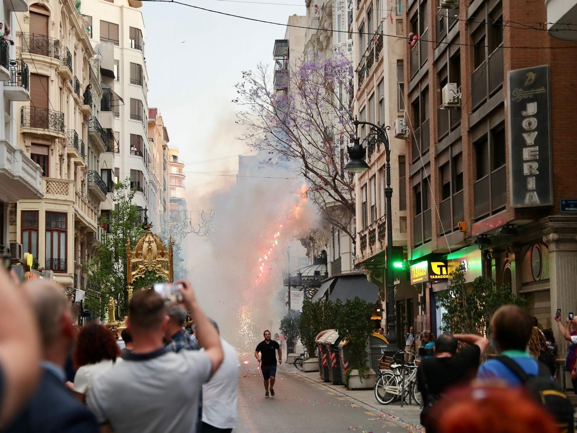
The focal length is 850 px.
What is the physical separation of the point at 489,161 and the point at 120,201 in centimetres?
4082

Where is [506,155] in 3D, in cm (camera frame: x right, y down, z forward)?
(509, -142, 1991)

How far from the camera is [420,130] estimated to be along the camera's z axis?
28.7 meters

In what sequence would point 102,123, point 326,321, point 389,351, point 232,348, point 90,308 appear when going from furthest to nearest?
point 102,123 → point 90,308 → point 326,321 → point 389,351 → point 232,348

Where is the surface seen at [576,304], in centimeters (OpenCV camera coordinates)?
(621, 190, 1840)

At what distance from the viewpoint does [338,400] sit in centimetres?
2050

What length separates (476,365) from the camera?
724 cm

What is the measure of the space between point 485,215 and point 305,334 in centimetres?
1378

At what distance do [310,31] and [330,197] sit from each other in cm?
1851

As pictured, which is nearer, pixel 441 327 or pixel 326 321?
pixel 441 327

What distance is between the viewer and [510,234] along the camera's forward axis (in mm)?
20243

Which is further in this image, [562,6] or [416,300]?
[416,300]

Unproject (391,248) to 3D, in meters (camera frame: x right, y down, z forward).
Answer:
(2.76, 0.86, 22.86)

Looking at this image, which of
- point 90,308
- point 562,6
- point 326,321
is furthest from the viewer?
point 90,308

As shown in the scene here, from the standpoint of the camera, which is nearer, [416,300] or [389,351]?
[389,351]

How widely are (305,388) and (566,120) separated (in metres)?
10.9

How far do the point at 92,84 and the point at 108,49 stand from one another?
12650mm

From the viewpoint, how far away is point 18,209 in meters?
37.1

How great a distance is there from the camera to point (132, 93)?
68.6 m

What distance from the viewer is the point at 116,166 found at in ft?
216

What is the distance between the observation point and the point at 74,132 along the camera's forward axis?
41.8m

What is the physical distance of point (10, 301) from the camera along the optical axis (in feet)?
5.76

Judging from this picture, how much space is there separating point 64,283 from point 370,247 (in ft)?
48.3
